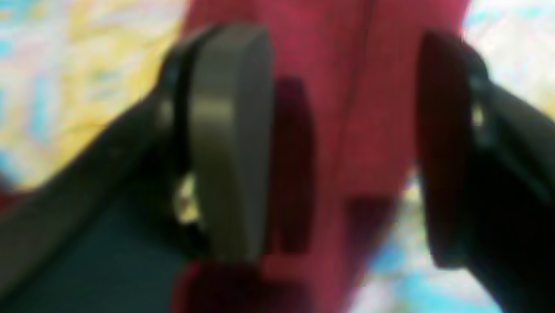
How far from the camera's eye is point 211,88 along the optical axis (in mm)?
90

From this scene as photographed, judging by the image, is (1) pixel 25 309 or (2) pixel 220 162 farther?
(2) pixel 220 162

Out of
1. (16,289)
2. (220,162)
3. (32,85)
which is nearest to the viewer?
(16,289)

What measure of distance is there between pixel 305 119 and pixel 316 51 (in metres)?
0.019

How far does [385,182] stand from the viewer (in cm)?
14.6

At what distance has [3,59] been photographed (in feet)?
0.584

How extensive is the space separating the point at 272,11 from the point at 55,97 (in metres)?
0.074

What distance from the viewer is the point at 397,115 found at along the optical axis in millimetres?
145

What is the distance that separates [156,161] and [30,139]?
0.347 ft

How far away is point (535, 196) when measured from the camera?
7.3cm

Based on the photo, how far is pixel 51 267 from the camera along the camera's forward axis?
6.6cm

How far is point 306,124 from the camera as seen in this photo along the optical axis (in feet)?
0.484

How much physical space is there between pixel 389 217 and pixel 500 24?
0.065 meters

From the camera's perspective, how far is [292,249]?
0.149m

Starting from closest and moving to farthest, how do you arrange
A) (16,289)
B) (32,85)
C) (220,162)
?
(16,289)
(220,162)
(32,85)

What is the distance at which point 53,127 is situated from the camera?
175 millimetres

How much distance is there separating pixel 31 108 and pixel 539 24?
6.08 inches

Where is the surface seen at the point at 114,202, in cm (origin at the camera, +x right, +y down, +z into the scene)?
(-2.1, 0.6, 7.7)

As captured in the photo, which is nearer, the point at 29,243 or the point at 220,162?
the point at 29,243

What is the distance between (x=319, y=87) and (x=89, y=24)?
0.252 ft

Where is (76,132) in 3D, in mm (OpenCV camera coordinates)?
(-60, -8, 174)

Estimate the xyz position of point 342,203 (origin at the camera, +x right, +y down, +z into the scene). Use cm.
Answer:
(1.8, 1.2, 14.7)
